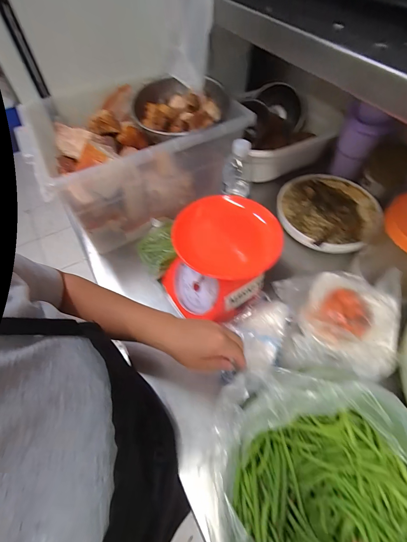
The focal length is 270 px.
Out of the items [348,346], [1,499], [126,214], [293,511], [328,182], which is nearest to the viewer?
[1,499]

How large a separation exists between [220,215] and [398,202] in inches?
12.81

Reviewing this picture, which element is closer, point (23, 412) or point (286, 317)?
point (23, 412)

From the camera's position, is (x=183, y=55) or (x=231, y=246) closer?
(x=231, y=246)

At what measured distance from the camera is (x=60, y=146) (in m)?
0.584

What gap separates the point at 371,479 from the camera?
0.315m

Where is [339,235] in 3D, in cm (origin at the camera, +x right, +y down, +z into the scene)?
(29.5, -7.8, 58.3)

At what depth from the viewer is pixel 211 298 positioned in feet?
1.530

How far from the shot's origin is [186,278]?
19.95 inches

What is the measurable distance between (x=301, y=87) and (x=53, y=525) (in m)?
0.965

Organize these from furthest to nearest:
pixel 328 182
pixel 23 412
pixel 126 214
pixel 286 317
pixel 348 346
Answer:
pixel 328 182, pixel 126 214, pixel 286 317, pixel 348 346, pixel 23 412

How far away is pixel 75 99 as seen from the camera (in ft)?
1.858

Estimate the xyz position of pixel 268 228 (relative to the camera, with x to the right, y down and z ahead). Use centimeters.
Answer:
(10.0, -6.6, 41.7)

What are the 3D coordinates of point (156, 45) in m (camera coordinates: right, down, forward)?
(-0.099, -0.474, 0.566)

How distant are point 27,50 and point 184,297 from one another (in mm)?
565

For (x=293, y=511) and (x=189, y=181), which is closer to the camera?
(x=293, y=511)

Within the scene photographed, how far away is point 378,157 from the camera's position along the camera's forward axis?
67.0 centimetres

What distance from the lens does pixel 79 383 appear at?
0.221 m

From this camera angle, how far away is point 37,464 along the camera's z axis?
0.578ft

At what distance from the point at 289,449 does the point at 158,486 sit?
0.565ft

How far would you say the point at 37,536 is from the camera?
160 mm

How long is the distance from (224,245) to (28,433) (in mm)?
348

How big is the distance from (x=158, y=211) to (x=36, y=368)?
17.14 inches
